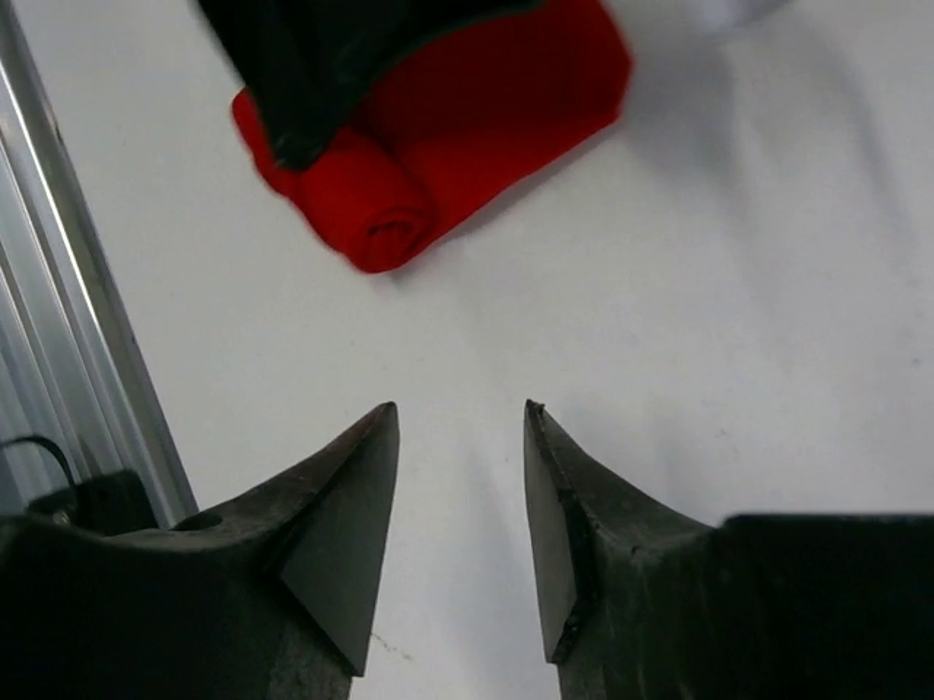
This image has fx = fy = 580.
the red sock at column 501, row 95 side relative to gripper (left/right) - right
